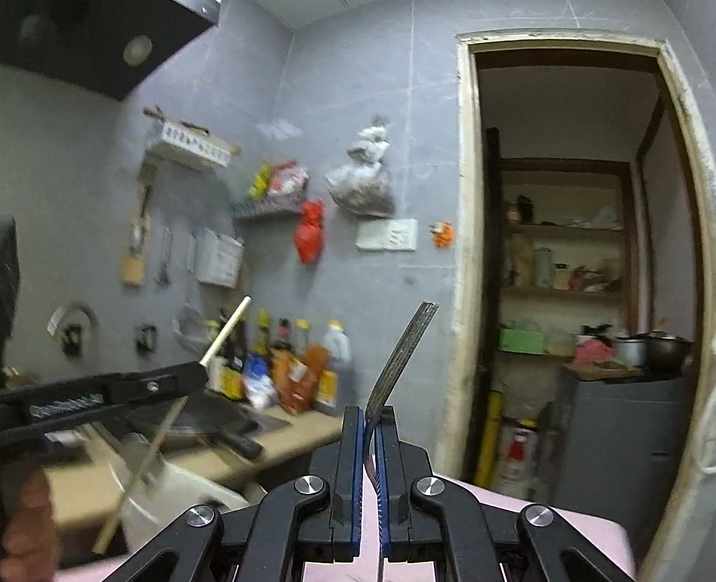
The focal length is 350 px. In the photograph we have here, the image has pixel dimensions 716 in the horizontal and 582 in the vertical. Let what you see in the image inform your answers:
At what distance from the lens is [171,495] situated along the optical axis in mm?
242

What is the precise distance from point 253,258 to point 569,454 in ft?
4.327

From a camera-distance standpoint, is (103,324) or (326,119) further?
(326,119)

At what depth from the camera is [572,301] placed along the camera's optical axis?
1.838 metres

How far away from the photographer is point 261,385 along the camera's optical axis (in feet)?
3.040

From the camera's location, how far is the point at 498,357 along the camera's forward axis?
6.625 feet

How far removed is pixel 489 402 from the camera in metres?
1.668

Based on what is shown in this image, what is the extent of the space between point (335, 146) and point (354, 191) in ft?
0.909

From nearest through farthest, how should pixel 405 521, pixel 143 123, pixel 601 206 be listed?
pixel 405 521 < pixel 143 123 < pixel 601 206

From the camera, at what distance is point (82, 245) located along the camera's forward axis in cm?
70.2

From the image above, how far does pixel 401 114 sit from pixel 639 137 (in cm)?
151.8

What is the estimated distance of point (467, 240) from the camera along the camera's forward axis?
887 millimetres

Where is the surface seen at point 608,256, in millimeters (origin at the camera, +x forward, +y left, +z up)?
(1752, -1521, 252)

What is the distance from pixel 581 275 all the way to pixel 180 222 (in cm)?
206.0

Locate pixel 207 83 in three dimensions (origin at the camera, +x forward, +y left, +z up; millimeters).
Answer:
(993, 521, 737)

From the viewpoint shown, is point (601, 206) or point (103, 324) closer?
point (103, 324)

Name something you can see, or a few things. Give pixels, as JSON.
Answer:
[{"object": "grey metal fork", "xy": [403, 352]}]

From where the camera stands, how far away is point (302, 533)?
0.064 m
